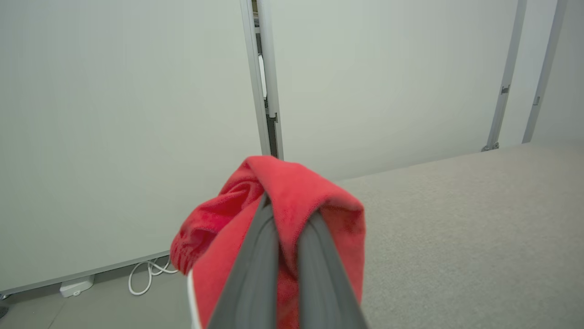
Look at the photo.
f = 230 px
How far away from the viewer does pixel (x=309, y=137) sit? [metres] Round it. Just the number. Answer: 0.78
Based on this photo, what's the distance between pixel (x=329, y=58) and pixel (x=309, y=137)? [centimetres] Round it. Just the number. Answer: 26
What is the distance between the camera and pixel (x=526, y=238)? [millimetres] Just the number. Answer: 314
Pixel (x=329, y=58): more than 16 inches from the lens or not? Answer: Yes.
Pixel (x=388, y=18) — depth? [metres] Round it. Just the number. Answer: 0.69
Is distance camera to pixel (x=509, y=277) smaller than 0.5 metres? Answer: Yes.
